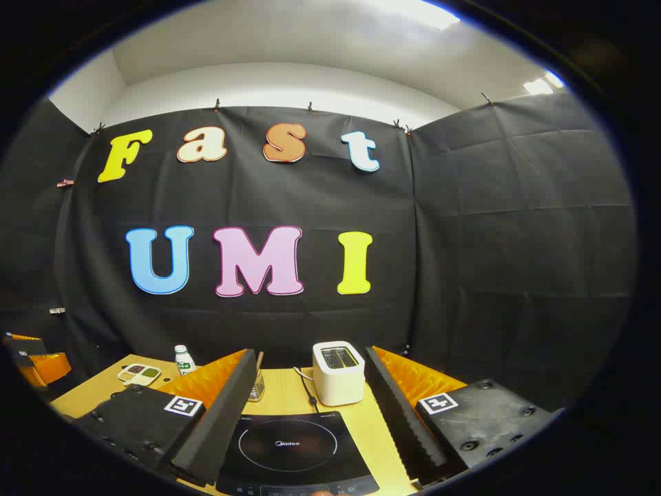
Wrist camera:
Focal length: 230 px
closer one (the point at (324, 132), the point at (488, 266)): the point at (488, 266)
the point at (158, 153) depth (from camera): 71.3 centimeters
the point at (329, 133) distance from viewpoint: 102.9 centimeters
farther from lens, the point at (359, 164) or the point at (128, 245): the point at (359, 164)
sensor-to-point at (419, 221) distance: 113.6 centimeters
